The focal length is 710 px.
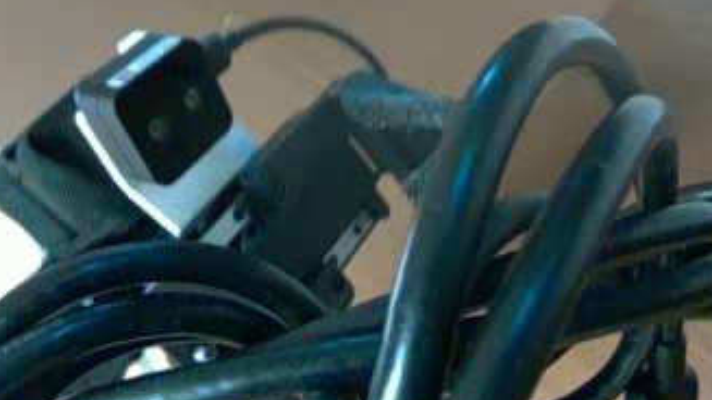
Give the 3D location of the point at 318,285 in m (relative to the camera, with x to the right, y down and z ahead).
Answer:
(-0.014, 0.034, 0.289)

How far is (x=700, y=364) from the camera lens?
1.764ft

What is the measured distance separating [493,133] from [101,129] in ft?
0.670

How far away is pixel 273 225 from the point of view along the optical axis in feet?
0.948

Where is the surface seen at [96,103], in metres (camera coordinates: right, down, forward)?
(-0.087, -0.033, 0.244)

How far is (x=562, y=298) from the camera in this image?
0.238 ft

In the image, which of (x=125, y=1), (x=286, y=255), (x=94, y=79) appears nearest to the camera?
(x=94, y=79)

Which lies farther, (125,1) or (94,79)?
(125,1)

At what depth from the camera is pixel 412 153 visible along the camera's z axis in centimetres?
28.8

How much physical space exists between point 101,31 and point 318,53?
290 millimetres

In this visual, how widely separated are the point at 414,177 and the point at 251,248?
0.073 meters

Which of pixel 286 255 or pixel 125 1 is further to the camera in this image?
pixel 125 1

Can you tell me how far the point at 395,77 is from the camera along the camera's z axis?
3.351 feet

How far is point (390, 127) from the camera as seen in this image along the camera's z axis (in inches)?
11.21

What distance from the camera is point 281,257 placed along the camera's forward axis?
29.1 cm

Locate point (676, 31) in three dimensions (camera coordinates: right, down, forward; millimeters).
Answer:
(398, -209, 841)

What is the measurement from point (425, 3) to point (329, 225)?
0.766 meters

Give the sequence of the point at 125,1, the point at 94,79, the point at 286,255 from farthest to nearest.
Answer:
the point at 125,1, the point at 286,255, the point at 94,79

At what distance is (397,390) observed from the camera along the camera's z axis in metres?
0.072

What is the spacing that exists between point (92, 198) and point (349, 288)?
0.121 metres

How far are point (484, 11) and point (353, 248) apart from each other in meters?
0.789

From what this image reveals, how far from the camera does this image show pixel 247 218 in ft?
0.944
